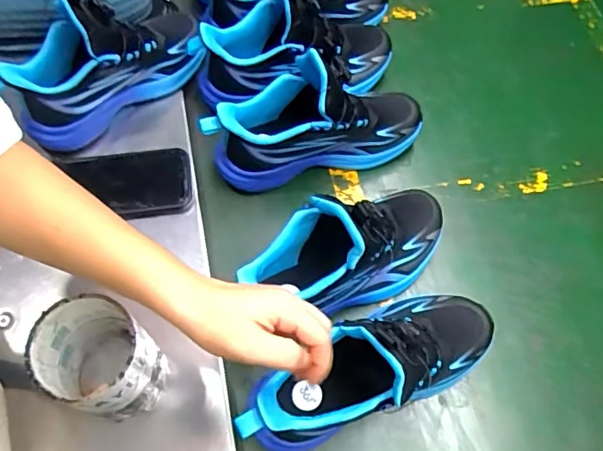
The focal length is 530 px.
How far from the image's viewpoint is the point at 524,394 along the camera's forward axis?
53.2 centimetres

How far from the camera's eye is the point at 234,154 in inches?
22.59

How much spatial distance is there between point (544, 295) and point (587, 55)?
0.381 metres

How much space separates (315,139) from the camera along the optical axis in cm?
57.0

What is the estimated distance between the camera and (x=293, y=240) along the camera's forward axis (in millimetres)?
513

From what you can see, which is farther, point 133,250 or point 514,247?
point 514,247

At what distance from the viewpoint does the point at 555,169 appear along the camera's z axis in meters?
0.654

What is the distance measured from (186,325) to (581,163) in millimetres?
539

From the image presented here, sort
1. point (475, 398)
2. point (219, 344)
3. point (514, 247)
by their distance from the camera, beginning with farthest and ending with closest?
point (514, 247) > point (475, 398) > point (219, 344)

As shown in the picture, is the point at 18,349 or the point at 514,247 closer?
the point at 18,349

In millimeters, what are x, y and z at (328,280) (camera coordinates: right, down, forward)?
(24, 49, 475)

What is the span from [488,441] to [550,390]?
3.30 inches

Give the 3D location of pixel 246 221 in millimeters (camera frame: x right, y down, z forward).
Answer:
(-62, -4, 604)

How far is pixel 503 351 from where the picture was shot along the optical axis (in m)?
0.544

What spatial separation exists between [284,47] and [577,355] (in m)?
0.451

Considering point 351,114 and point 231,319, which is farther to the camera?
point 351,114

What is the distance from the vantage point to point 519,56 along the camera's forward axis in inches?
28.99

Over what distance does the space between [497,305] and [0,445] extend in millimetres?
482

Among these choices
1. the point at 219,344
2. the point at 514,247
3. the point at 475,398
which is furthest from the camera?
the point at 514,247

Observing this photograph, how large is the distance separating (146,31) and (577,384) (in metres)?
0.602

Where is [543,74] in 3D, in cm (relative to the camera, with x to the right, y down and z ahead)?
(33.1, -20.6, 72.5)

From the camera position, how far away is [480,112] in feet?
2.237

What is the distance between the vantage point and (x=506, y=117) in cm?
68.4
